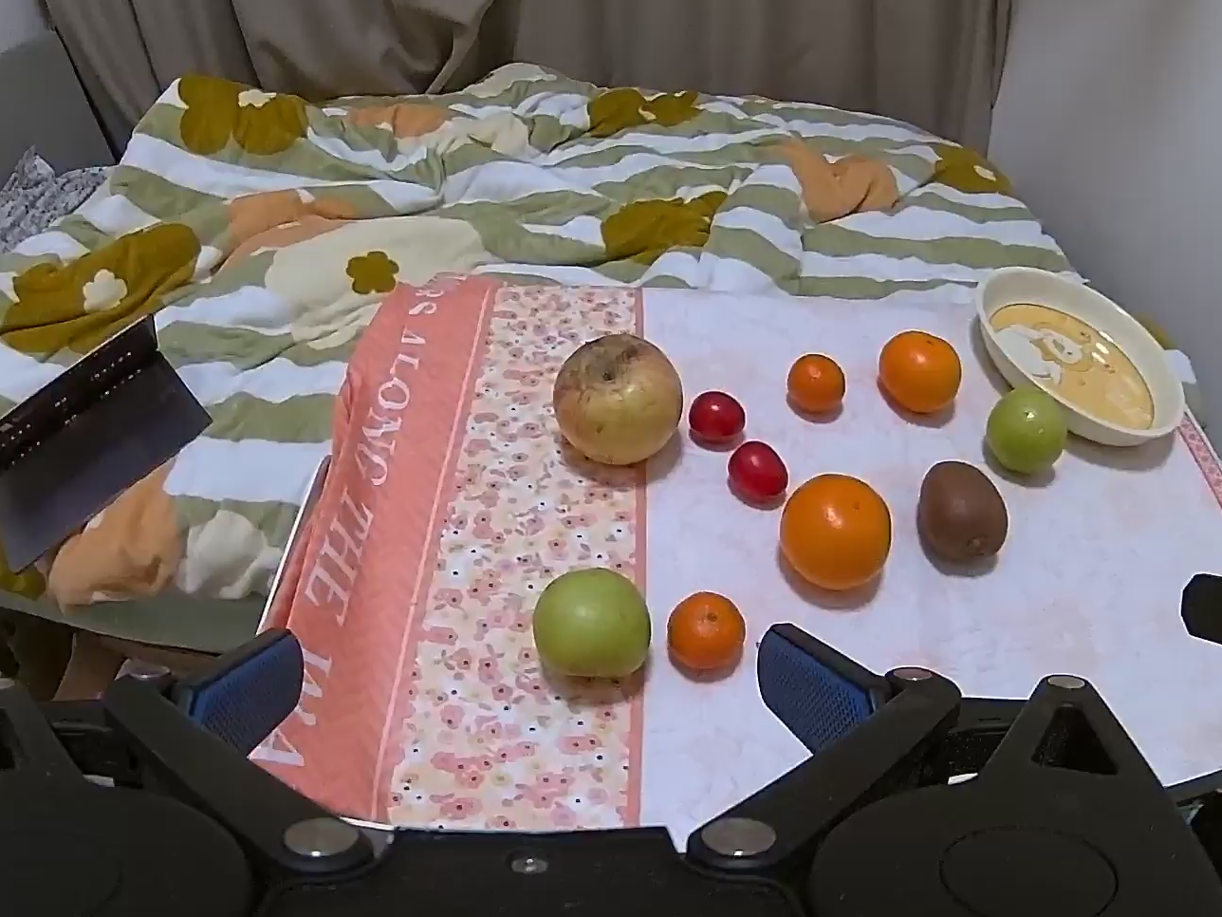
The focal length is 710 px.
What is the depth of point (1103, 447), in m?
0.383
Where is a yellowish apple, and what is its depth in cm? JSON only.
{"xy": [619, 401], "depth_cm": 36.2}
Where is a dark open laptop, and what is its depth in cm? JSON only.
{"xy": [76, 429], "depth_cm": 75.5}
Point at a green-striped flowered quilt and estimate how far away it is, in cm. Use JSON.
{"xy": [436, 192], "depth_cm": 101.7}
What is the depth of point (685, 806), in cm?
27.1
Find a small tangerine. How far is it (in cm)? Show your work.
Pixel: (707, 630)
Endpoints: (705, 591), (705, 674)
Apparent span = 674 − 591 = 83 px
True span ≈ 3.8 cm
Depth = focal length × true span ÷ apparent span = 710 × 3.8 ÷ 83 = 32.5 cm
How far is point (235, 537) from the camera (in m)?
0.667
